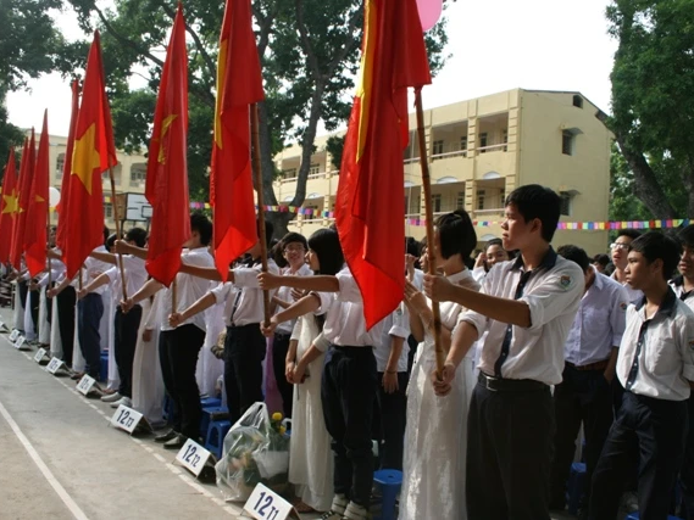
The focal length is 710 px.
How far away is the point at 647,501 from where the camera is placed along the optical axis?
11.1 ft

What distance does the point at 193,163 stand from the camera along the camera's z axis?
74.6 ft

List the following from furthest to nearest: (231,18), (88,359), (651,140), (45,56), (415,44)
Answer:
(45,56) → (651,140) → (88,359) → (231,18) → (415,44)

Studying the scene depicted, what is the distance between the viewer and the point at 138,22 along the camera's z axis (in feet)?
61.8

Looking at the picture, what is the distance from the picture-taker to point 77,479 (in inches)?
203

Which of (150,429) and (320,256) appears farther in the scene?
(150,429)

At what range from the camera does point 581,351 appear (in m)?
4.85

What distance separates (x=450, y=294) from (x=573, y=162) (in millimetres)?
26986

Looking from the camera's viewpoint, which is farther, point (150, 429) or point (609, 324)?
point (150, 429)

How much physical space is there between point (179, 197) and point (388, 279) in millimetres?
2553

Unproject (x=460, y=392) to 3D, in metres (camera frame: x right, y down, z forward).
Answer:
(0.57, 0.67, 3.59)

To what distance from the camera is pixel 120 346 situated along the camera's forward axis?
25.3ft

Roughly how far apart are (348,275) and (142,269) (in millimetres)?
4424

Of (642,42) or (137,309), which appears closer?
(137,309)

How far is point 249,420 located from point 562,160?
24.8 metres

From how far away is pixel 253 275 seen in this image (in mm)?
5022

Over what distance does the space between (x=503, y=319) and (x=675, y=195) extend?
22032 millimetres

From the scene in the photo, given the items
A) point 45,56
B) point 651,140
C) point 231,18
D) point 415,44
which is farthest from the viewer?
point 45,56

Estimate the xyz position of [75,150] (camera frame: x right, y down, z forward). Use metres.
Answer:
(-2.60, -1.05, 6.85)

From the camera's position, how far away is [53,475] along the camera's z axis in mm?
5228

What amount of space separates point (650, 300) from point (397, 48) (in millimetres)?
1814

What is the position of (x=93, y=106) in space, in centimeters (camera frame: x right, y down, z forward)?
(-239, -145, 675)

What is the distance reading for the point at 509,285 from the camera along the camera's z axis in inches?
124
